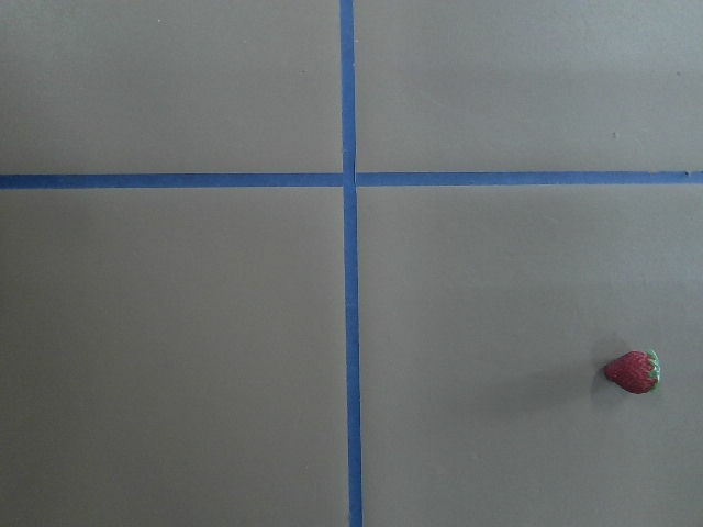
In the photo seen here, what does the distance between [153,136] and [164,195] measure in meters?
0.043

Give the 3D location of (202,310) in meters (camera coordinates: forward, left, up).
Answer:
(0.373, 0.109, -0.032)

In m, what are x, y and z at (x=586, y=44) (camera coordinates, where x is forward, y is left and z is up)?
(0.391, -0.180, 0.171)

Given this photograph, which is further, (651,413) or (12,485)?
(651,413)

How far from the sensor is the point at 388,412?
0.386 m

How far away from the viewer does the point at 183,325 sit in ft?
1.220

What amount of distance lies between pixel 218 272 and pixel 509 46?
276mm

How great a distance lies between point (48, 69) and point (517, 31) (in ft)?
1.128

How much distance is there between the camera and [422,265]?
38.5 cm

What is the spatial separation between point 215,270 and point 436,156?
0.184 m

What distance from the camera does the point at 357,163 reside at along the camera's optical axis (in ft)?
1.244

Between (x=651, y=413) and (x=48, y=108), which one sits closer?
(x=48, y=108)

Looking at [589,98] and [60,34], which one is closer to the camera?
[60,34]

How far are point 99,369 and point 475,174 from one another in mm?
311

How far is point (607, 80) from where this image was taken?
0.393 m

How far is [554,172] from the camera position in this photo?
39.2 cm

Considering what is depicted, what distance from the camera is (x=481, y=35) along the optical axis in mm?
384

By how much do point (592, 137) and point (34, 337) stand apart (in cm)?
43.9

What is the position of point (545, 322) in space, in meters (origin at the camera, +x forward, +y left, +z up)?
(0.394, -0.149, -0.043)

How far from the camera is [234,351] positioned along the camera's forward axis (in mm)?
375

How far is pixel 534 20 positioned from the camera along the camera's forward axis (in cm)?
38.7
